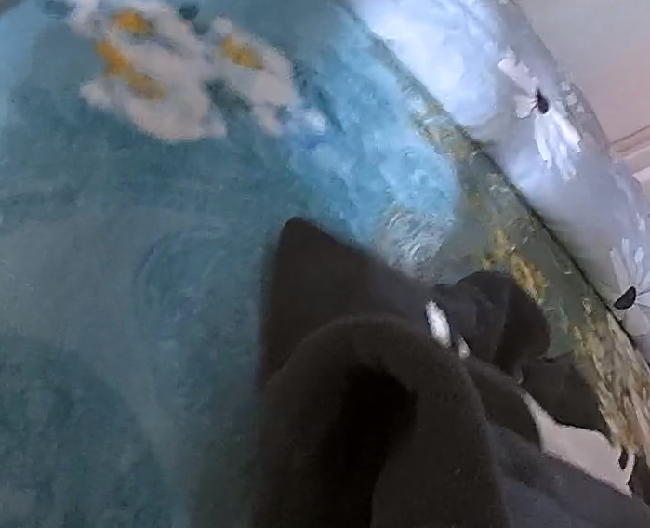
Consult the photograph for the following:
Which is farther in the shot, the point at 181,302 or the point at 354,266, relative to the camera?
the point at 354,266

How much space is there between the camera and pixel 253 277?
0.237 meters

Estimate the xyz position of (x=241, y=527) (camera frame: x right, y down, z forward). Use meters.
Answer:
(-0.029, 0.083, 0.170)

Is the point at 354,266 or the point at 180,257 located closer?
the point at 180,257

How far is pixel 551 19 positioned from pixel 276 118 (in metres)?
1.567

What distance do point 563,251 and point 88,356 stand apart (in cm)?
56.4

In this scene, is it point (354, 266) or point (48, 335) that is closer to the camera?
point (48, 335)

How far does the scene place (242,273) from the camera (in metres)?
0.234

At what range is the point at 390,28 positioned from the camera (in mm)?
490

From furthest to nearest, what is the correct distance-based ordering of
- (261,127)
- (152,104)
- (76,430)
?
(261,127)
(152,104)
(76,430)

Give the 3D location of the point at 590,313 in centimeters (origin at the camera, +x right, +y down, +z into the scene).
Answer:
(29.3, 4.8, 58.5)

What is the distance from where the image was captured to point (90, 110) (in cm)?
21.7

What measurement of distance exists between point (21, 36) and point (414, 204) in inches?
10.52

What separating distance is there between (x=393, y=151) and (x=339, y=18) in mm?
146

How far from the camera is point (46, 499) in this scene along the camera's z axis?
0.130 metres

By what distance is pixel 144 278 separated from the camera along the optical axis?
19.6 centimetres

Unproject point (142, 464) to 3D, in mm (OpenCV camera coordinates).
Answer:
(-56, 57, 158)

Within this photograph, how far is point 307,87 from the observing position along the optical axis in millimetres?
354

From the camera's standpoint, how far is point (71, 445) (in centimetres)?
14.5

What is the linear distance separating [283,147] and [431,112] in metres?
0.246

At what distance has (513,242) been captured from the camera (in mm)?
503

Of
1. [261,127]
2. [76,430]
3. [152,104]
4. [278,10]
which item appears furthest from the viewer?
[278,10]

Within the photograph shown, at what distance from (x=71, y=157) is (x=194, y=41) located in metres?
0.126
